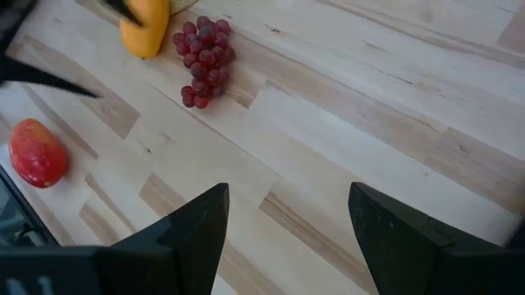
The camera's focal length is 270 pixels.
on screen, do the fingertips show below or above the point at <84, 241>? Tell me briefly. The fingertips appear above the point at <84, 241> in the camera image.
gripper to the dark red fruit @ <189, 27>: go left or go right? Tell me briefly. Left, judging by the image.
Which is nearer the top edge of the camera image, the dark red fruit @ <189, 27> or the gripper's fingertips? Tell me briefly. The dark red fruit @ <189, 27> is closer to the top edge than the gripper's fingertips.
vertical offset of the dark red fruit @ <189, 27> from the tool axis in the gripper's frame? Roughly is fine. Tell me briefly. 8 centimeters up.
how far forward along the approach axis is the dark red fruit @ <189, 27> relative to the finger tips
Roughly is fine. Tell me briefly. That'd be 28 centimeters.
